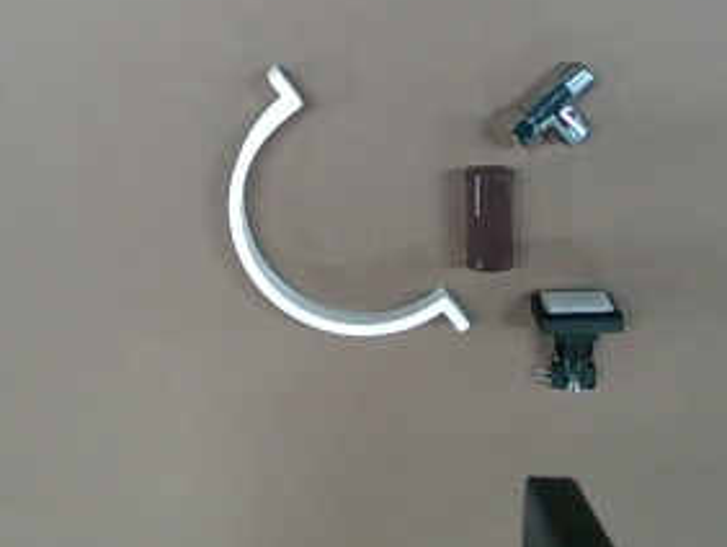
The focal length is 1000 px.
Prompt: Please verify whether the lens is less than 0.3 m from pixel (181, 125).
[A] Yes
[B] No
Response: B

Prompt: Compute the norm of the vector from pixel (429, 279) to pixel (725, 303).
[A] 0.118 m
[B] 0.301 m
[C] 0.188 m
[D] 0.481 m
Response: C

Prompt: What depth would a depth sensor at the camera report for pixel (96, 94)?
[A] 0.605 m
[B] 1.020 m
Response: A

